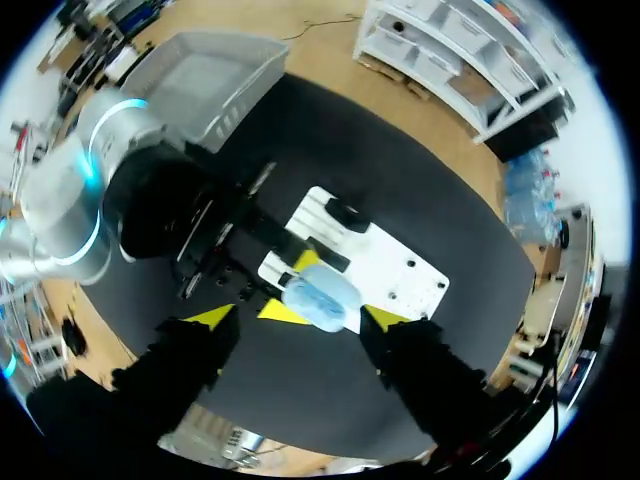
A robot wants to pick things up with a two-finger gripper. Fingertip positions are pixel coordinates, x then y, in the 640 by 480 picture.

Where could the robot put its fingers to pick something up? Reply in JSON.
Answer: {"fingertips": [[335, 231], [352, 204]]}

